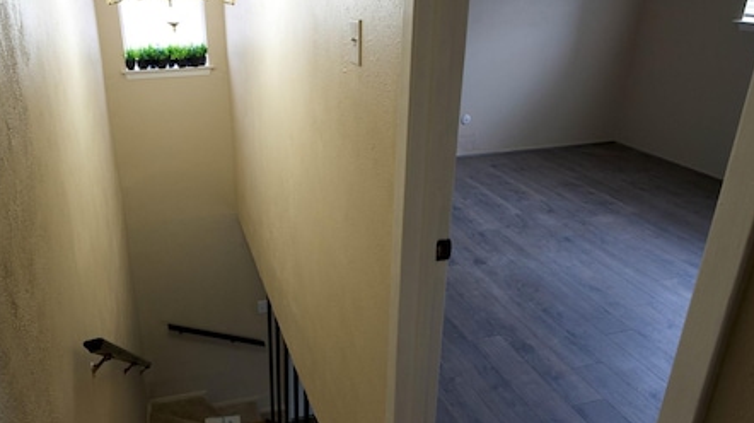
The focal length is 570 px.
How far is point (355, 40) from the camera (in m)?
1.677
